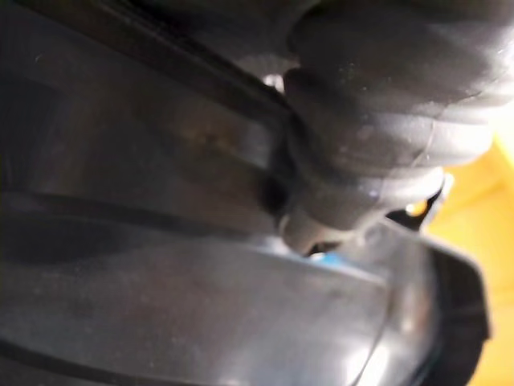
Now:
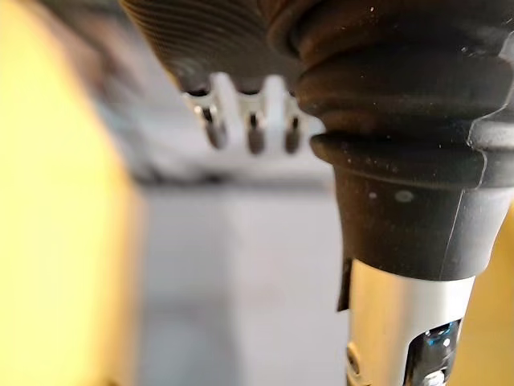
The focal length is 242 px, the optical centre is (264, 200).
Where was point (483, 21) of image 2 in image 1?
on the gripper
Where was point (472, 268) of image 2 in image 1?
moved
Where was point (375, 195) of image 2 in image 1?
on the gripper
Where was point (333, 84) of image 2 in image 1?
on the gripper
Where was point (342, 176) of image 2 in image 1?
on the gripper
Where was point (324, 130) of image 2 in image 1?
on the gripper
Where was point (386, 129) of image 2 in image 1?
on the gripper
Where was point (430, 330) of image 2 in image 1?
moved
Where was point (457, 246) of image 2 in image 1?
moved
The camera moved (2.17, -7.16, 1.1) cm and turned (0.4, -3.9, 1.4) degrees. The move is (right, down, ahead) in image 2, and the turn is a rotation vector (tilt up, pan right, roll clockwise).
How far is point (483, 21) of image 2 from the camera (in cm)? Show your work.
Match in image 1: it moves with the camera, so can't triangulate
Depth ≈ 4.6 cm
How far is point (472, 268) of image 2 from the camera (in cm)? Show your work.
Match in image 1: it moved, so can't triangulate
Depth ≈ 6.7 cm
